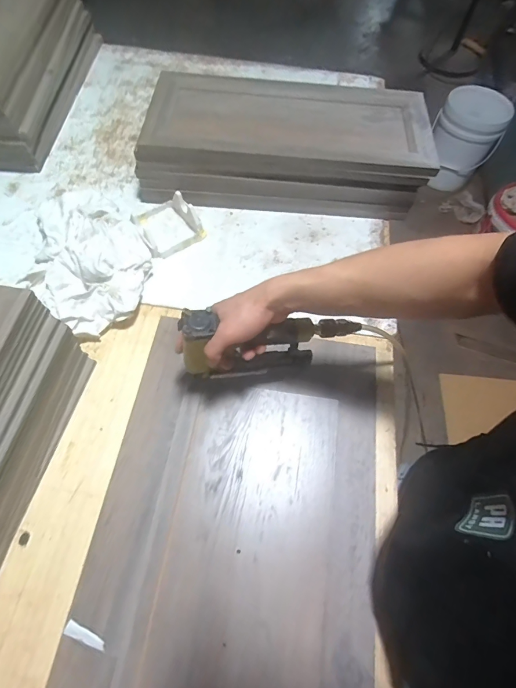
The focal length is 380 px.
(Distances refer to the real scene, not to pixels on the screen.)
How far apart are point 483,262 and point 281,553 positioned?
0.406 metres

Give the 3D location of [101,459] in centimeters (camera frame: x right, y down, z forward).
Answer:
(-22.5, 16.5, 54.0)

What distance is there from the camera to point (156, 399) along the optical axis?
22.93 inches

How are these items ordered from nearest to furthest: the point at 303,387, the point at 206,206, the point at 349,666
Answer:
the point at 349,666
the point at 303,387
the point at 206,206

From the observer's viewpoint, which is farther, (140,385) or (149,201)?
(149,201)

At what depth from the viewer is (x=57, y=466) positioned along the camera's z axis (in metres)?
0.533

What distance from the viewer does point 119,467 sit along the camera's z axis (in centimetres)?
53.2

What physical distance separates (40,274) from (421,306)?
60.4 centimetres

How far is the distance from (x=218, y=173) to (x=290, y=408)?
45.9 cm

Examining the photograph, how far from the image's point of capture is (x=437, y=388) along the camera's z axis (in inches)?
58.47

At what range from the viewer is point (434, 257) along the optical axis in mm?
358

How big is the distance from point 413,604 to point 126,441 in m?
0.408

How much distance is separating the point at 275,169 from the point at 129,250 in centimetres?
30.3

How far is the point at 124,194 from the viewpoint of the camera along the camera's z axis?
0.781 metres

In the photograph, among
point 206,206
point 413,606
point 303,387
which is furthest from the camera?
point 206,206

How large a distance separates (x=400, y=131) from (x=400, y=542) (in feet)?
2.322

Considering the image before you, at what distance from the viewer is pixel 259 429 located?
21.37 inches

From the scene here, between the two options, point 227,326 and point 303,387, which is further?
point 303,387

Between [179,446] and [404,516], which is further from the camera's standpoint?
[179,446]

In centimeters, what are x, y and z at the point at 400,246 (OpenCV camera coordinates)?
(14.4, -9.9, 37.9)

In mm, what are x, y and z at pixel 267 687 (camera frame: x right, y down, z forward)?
(10, 377, 412)

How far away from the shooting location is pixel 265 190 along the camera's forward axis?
0.732m

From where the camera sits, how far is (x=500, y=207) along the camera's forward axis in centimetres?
152.5
